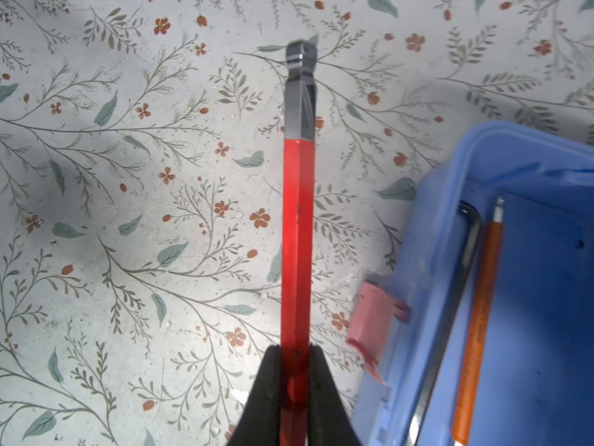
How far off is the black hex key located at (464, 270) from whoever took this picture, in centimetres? 20.2
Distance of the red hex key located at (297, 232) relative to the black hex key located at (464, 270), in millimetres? 184
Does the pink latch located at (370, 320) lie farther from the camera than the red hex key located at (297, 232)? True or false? True
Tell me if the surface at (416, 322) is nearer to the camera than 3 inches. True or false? False
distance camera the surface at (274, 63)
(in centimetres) 22.6
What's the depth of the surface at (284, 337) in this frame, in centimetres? 8.7
